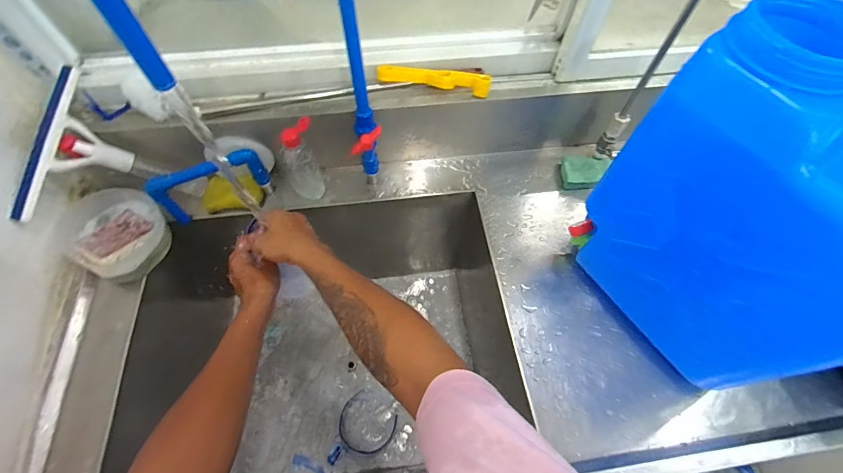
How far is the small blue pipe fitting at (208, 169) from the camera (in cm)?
68.0
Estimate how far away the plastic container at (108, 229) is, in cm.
65.2
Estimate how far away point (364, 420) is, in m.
0.883
